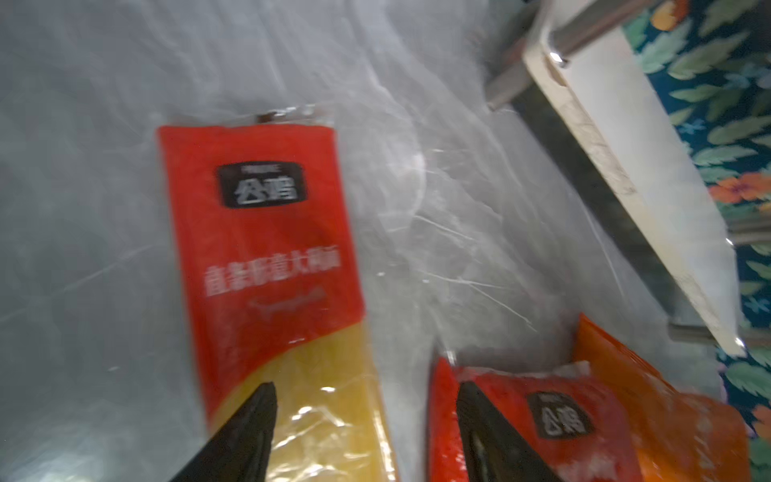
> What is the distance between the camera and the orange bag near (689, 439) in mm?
232
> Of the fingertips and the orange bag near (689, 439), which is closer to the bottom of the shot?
the orange bag near (689, 439)
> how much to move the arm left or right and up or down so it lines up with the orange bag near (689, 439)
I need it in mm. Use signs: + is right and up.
273, -158
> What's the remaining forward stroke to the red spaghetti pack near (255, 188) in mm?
67
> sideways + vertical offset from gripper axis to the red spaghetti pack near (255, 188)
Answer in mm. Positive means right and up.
-58, 51
